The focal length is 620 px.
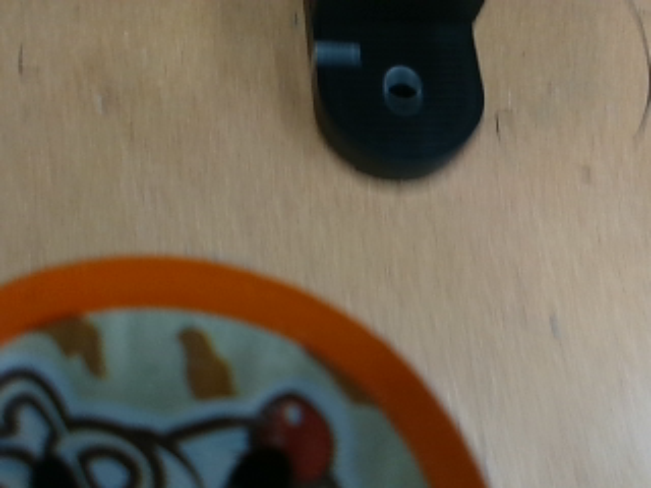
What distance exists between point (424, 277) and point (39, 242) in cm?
24.6

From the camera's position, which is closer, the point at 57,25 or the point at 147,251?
the point at 147,251

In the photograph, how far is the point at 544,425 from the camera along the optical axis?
0.40 m

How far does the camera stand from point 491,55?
49.4cm

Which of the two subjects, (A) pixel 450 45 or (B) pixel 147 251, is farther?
(A) pixel 450 45

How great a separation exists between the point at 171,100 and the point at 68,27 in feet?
0.30

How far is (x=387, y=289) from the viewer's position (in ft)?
1.36

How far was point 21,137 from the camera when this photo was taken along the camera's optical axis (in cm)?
41.0

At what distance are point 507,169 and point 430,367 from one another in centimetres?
16.1

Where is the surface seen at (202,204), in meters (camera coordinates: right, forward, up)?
(-0.089, 0.414, 0.026)

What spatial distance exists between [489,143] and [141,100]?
252 mm

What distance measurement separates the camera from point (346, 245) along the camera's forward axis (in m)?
0.42

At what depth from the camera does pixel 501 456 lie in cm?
38.7

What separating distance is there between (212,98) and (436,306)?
213mm

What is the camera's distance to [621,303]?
1.433 ft

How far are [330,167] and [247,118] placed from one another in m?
0.07

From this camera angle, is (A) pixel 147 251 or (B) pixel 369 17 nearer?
(A) pixel 147 251

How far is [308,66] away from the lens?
46.4cm

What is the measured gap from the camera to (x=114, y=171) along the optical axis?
412 millimetres

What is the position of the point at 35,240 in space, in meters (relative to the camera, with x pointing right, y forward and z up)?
(-0.186, 0.388, 0.002)

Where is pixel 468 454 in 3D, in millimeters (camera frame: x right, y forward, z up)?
(82, 384, -129)
